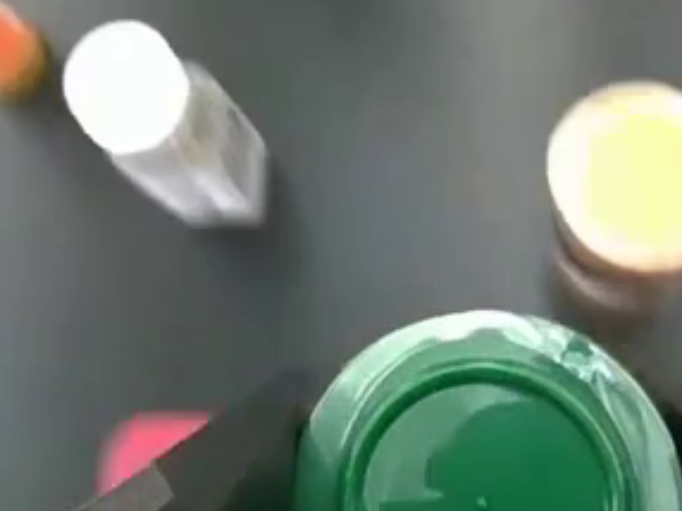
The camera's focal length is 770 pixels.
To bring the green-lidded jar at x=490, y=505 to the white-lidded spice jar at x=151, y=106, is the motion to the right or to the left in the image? left
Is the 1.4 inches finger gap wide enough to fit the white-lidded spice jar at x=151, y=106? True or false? false
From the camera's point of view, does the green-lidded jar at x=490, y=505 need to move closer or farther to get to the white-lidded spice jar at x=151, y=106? farther
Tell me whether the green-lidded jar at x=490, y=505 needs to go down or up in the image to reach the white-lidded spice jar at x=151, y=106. up
